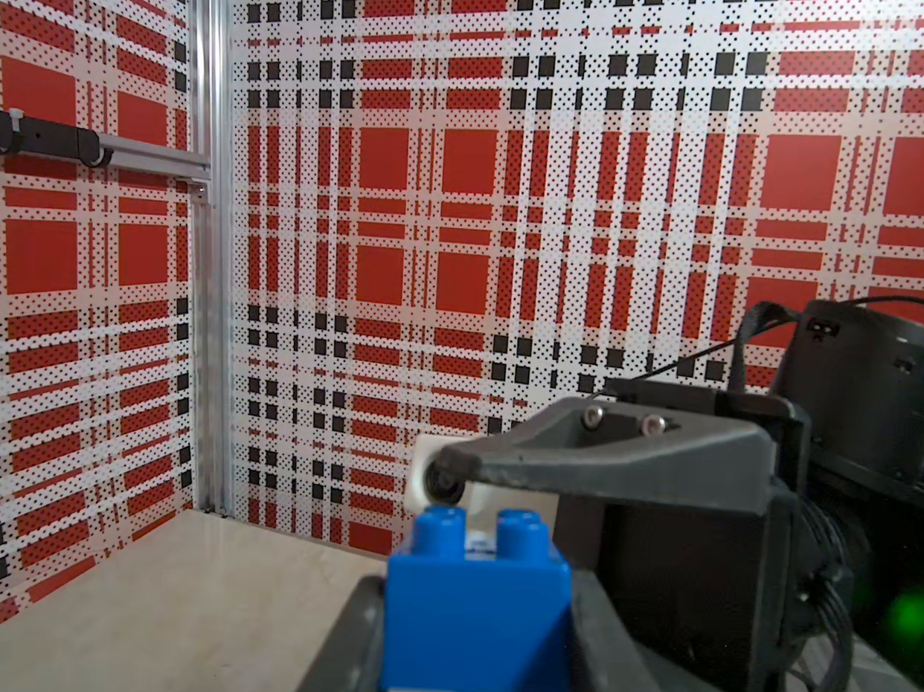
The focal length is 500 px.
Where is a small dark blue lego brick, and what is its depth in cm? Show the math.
Location: (475, 609)
Opposite edges: (385, 597), (569, 607)
Apparent span = √((569 - 385)² + (607 - 597)²) = 184 px
Real span ≈ 3.0 cm
Depth = focal length × real span / apparent span = 500 × 3.0 / 184 = 8.2 cm
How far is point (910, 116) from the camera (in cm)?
49.2
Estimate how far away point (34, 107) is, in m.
0.49
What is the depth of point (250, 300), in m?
0.72
